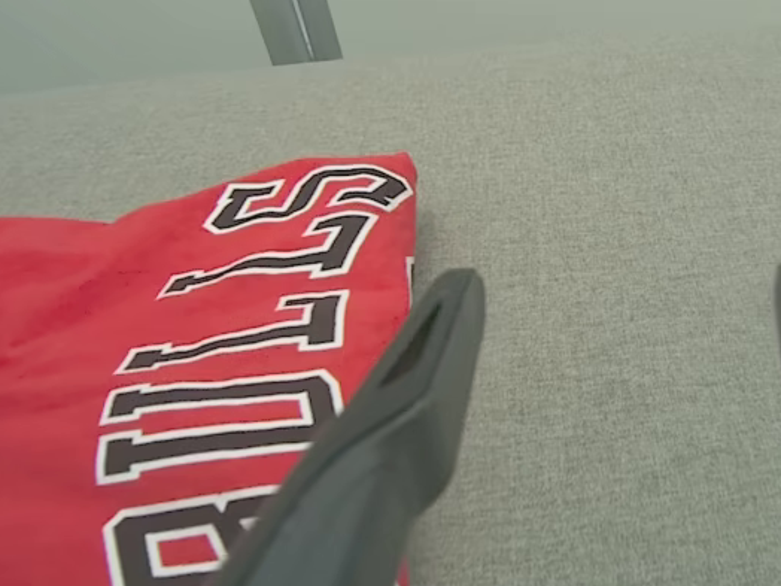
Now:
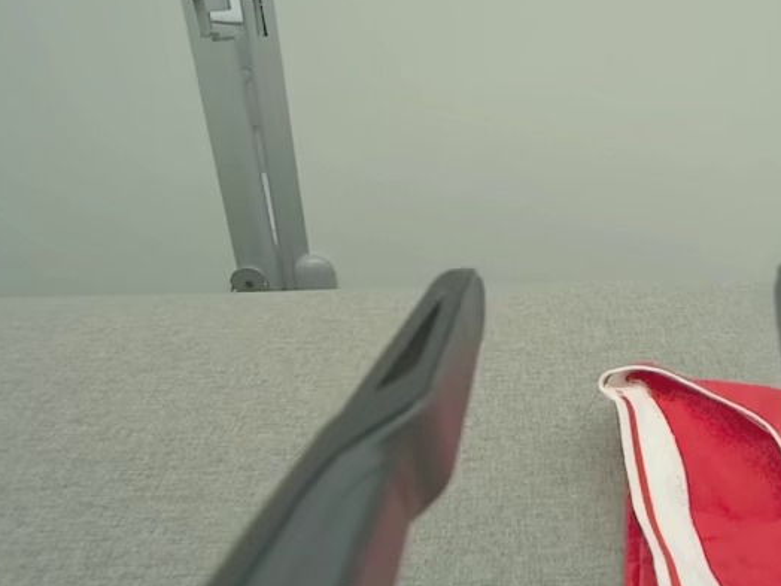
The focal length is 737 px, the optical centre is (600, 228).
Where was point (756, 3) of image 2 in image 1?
out of view
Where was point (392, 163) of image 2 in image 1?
out of view
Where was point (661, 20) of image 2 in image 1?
out of view
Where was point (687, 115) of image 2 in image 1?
out of view
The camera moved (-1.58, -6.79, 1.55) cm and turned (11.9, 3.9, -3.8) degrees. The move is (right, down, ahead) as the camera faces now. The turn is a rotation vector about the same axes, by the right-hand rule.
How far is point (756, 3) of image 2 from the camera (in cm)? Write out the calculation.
In image 1: out of view, so can't triangulate
Depth ≈ 72.6 cm
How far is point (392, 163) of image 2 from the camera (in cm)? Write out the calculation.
In image 1: out of view, so can't triangulate
Depth ≈ 75.2 cm
